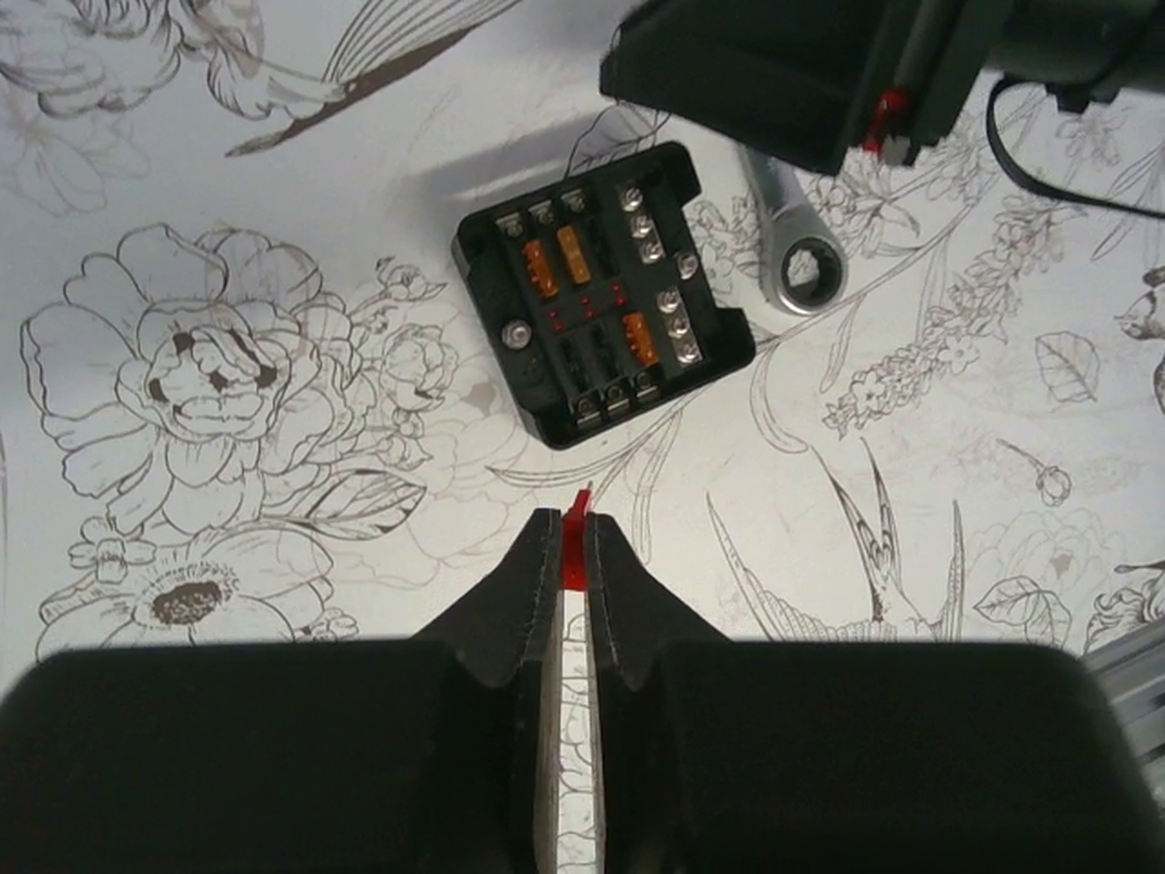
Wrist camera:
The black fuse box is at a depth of ten inches.
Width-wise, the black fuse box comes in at three inches.
